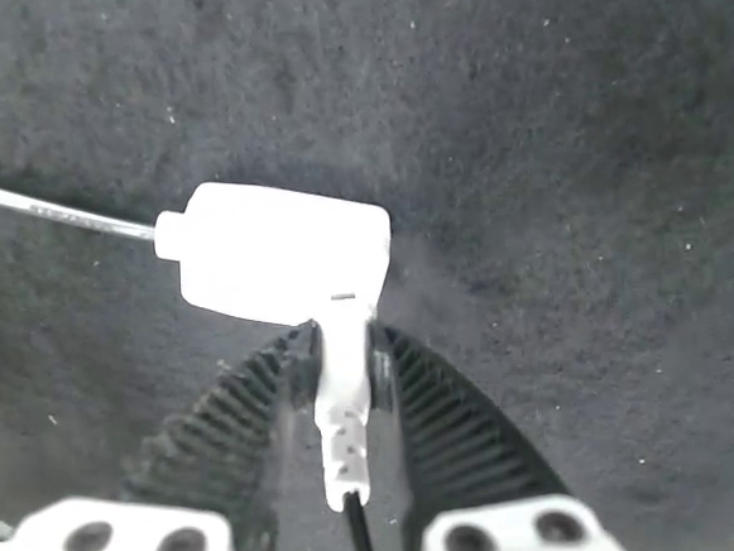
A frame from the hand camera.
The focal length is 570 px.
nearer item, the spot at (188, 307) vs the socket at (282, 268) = socket at (282, 268)
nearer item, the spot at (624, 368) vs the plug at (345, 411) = plug at (345, 411)
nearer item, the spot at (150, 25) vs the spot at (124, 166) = spot at (150, 25)
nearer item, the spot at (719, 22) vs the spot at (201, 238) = spot at (719, 22)
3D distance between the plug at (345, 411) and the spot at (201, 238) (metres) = 0.05
